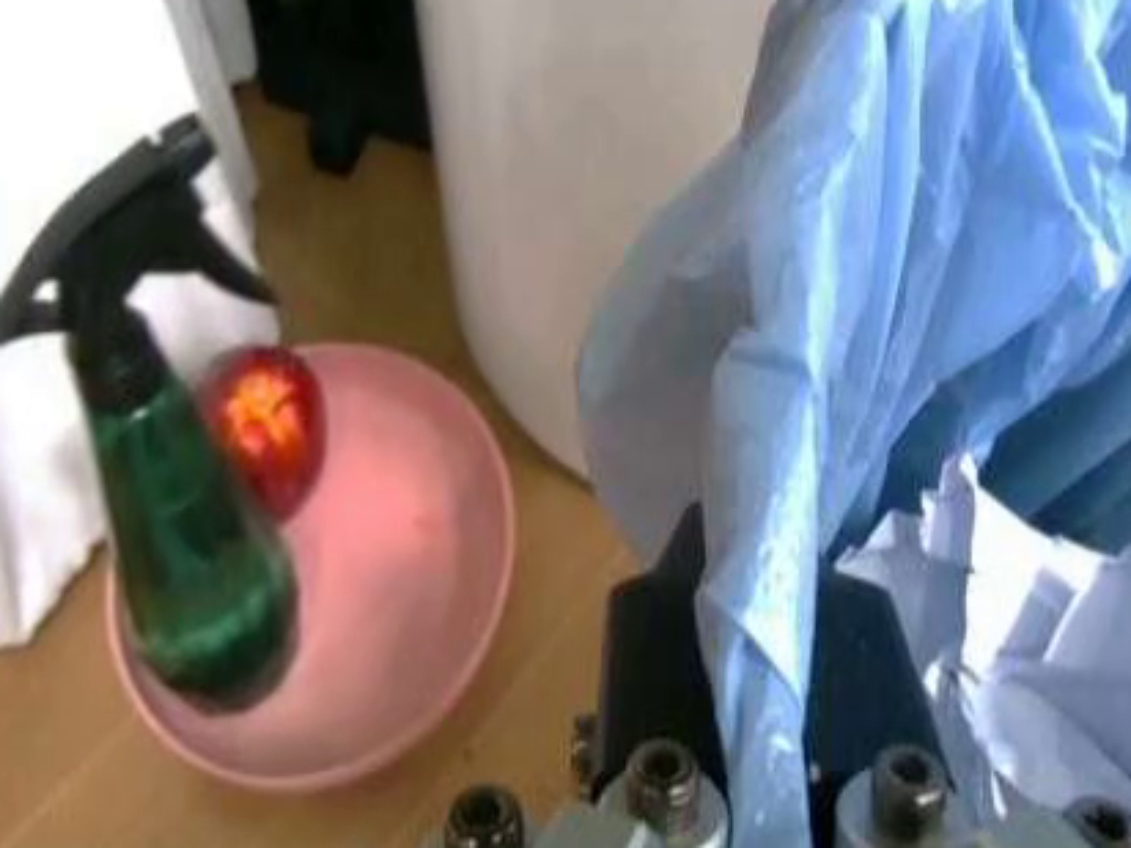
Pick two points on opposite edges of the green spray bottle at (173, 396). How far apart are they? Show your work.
True size ≈ 20.0 cm
Edges: (69, 200), (296, 627)
Apparent size = √((296 − 69)² + (627 − 200)²) = 484 px
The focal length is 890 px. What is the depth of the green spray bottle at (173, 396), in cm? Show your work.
Distance from the camera = focal length × true size ÷ apparent size = 890 × 20.0 ÷ 484 = 36.8 cm
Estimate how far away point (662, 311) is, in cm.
14.1
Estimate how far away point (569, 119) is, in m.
0.382
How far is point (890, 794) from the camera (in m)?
0.092
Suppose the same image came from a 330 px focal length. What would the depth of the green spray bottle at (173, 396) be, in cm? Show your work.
Distance from the camera = focal length × true size ÷ apparent size = 330 × 20.0 ÷ 484 = 13.6 cm
